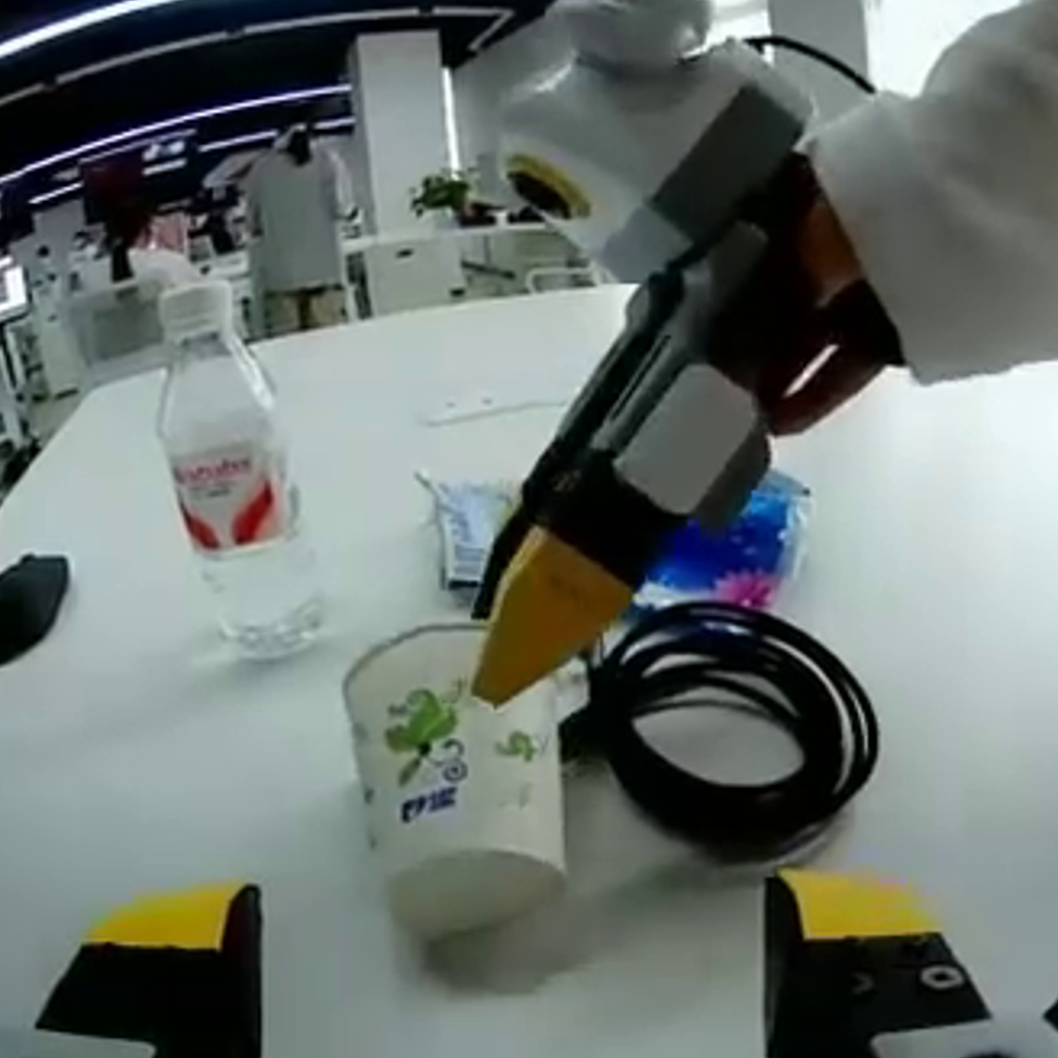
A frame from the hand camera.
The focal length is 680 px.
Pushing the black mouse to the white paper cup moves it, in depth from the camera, closer
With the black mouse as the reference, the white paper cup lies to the right in the picture.
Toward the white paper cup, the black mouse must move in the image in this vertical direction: down.
